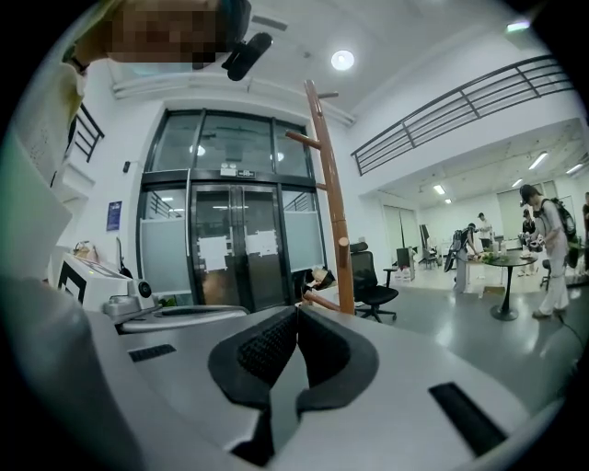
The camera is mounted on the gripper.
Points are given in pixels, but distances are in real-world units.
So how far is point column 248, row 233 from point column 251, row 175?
roughly 1.18 meters
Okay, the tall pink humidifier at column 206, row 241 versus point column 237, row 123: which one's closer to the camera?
I can't see the tall pink humidifier here.
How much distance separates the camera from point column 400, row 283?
It's roughly 3.50 meters from the lens.
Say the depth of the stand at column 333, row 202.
That's 0.29 meters.
